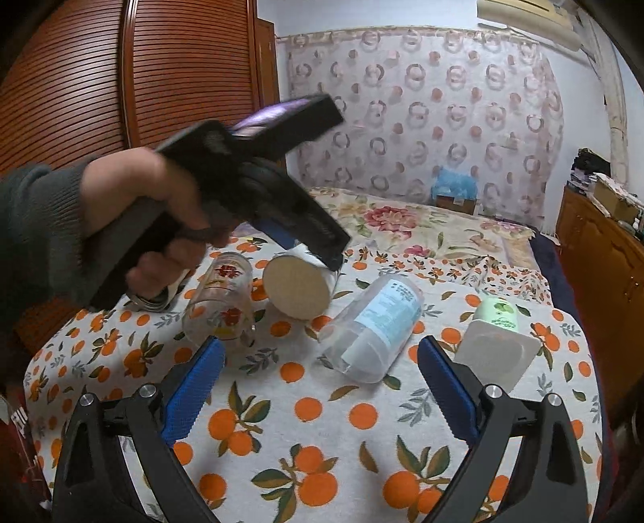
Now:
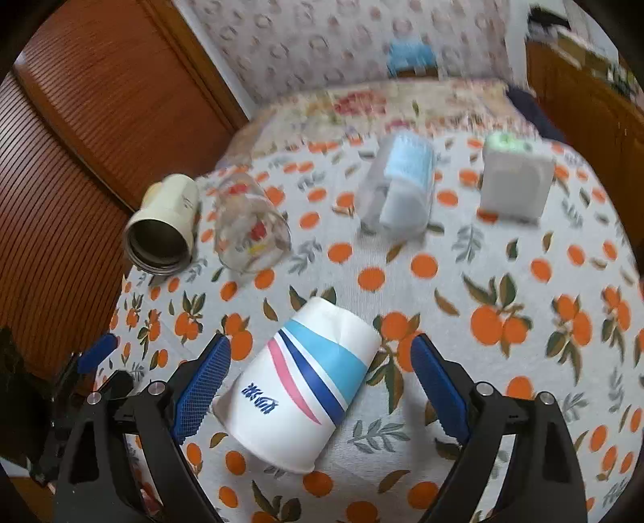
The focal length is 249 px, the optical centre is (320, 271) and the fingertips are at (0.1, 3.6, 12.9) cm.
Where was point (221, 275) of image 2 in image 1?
[184, 338]
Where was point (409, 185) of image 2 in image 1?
[377, 338]
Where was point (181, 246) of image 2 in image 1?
[165, 290]
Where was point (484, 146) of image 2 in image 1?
[478, 308]
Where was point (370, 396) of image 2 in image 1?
[260, 506]
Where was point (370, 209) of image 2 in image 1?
[336, 343]
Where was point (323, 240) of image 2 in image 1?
[282, 353]
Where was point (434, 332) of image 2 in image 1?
[344, 479]
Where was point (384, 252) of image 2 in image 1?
[332, 389]
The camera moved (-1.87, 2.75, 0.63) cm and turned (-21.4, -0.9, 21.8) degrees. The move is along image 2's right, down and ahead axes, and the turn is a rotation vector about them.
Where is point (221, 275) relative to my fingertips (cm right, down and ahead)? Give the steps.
Same point in image 1: (184, 338)
Lens distortion: too large to triangulate
Depth by eye ≈ 24.7 cm
Right of the camera ≈ -10.4 cm
Down from the camera ≈ 0.4 cm
Offset = (right, down, depth) - fingertips = (-10.4, 0.4, 24.7) - (0.1, 3.6, 12.9) = (-10.5, -3.2, 11.8) cm
Between the fingers? no
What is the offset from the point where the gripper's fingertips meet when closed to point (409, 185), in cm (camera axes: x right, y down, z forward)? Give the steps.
Same point in image 1: (377, 338)
Lens distortion: too large to triangulate
Depth by eye ≈ 15.2 cm
Right of the camera ≈ 6.0 cm
Down from the camera ≈ -5.8 cm
Offset = (right, down, depth) - fingertips = (6.0, -5.8, 15.2) - (0.1, 3.6, 12.9) = (5.9, -9.4, 2.3) cm
Between the fingers? no
